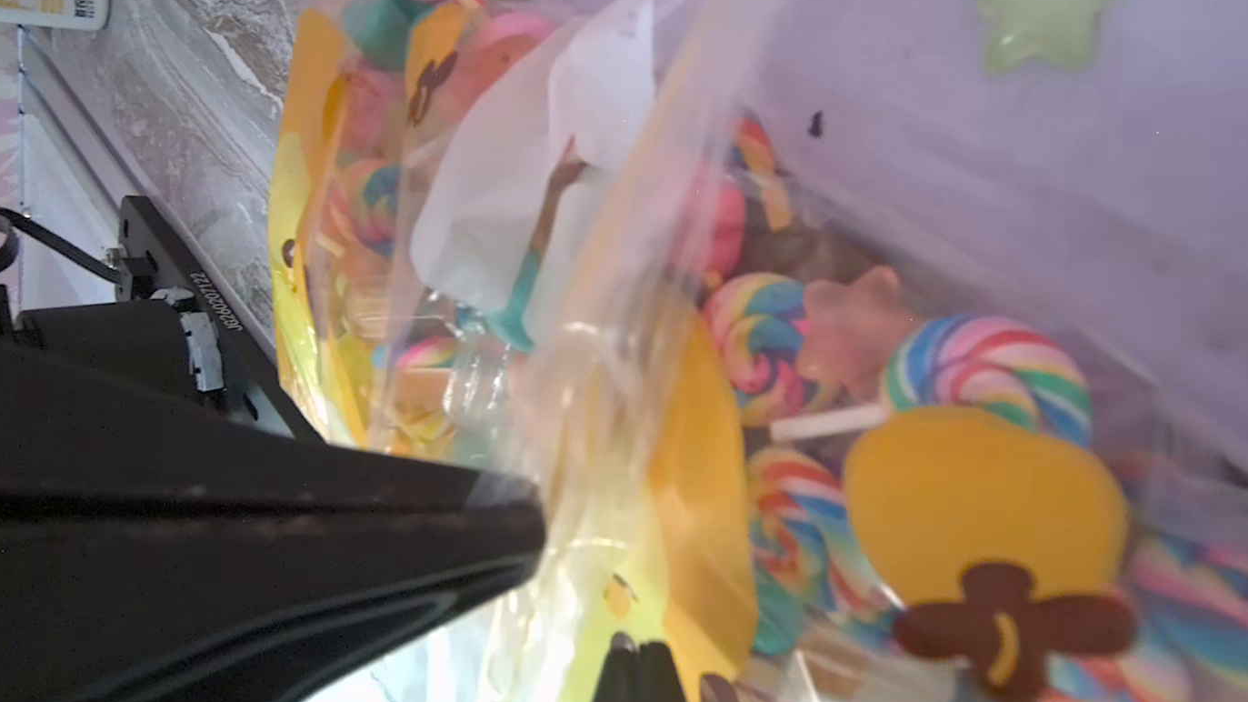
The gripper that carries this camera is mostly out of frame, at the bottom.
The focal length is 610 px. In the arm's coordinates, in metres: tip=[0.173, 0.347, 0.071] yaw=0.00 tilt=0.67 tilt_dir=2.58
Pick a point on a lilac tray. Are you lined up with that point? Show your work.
Lilac tray: at (1243, 193)
Going straight down, the gripper lands at: (675, 637)
Error right in the image: about 0.073 m
Error up in the image: about 0.070 m
Image right, in the arm's axes = (cos(yaw), sin(yaw)) = (cos(0.00), sin(0.00)) = (1.000, 0.000)
Image up, in the arm's axes = (-sin(yaw), cos(yaw)) = (0.000, 1.000)
Move = error right * image right + error up * image up = 0.073 * (1.000, 0.000) + 0.070 * (0.000, 1.000) = (0.073, 0.070) m
New position = tip + move = (0.173, 0.347) + (0.073, 0.070) = (0.246, 0.417) m
Length of the move = sqrt(0.073^2 + 0.070^2) = 0.101 m
Lined up (within 0.02 m)? 0.101 >= 0.02, so no
